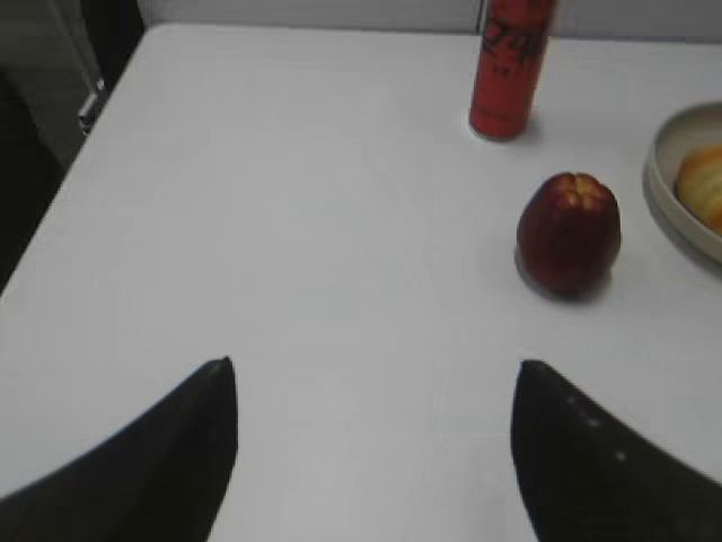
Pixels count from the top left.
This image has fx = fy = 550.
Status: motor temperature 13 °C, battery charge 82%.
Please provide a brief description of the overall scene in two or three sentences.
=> The photo shows a smooth white surface viewed from above, with two dark gripper fingers reaching in from the bottom edge. A dark red, apple-like fruit rests on the right side, with a red cylindrical object bearing dark markings standing behind it. At the right edge, a pale, rounded dish holding a golden-brown item is partly visible.
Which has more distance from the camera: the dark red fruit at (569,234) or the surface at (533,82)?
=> Between the surface at (533,82) and the dark red fruit at (569,234), the greater distance from the camera belongs to the surface at (533,82).
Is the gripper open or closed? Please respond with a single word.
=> Open
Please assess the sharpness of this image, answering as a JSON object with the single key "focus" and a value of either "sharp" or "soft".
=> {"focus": "soft"}
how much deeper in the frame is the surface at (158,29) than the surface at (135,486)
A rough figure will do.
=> The distance from the camera to the surface at (158,29) minus the distance to the surface at (135,486) comes out to 59 centimeters.
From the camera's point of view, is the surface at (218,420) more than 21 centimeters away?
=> No
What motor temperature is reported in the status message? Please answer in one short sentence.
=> The reported motor temperature is 13 °C.
